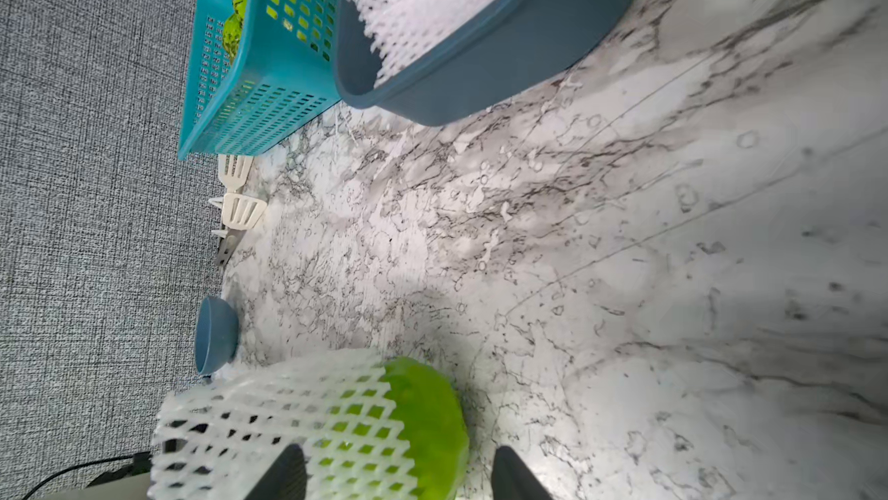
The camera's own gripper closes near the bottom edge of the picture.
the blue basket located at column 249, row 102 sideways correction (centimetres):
left: 15
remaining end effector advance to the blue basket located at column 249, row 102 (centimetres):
29
